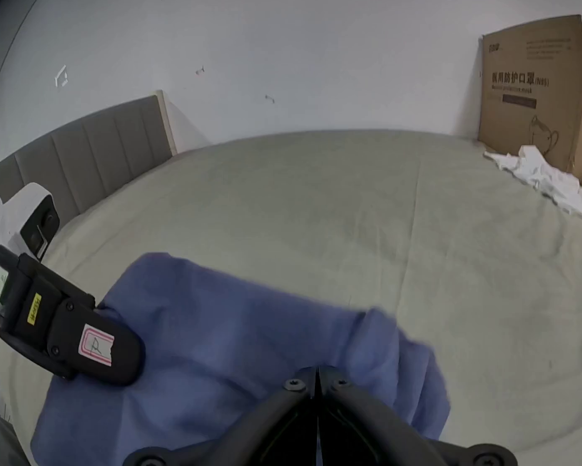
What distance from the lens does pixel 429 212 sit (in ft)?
0.899

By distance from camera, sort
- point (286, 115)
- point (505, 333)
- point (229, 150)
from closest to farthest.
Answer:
point (505, 333), point (229, 150), point (286, 115)

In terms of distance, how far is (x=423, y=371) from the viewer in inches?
4.05

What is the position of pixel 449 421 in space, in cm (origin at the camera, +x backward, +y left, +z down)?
(-8.2, -8.6, 10.3)

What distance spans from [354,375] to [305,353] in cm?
3.2

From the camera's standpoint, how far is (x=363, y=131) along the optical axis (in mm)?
865

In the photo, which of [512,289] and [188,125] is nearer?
[512,289]

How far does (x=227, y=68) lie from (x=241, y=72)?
0.251ft

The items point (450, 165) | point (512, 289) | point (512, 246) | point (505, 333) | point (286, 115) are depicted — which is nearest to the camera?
point (505, 333)

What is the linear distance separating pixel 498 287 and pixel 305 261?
0.186 meters

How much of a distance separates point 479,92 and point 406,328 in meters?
1.133

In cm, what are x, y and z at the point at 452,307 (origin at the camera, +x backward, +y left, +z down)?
(-14.9, -12.5, 5.6)

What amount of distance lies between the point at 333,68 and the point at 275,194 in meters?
0.814

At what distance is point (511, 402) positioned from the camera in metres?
0.074

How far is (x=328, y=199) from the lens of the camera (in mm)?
335

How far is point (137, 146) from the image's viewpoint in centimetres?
94.2

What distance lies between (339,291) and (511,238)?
0.234m

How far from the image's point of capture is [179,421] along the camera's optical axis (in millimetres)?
101

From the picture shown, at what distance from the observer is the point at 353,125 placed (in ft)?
3.145

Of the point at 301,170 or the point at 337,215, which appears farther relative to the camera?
the point at 301,170

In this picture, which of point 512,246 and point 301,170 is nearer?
point 512,246

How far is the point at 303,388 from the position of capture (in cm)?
7.5

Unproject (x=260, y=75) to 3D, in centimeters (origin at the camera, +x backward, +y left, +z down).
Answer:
(-93.5, 15.5, -71.7)
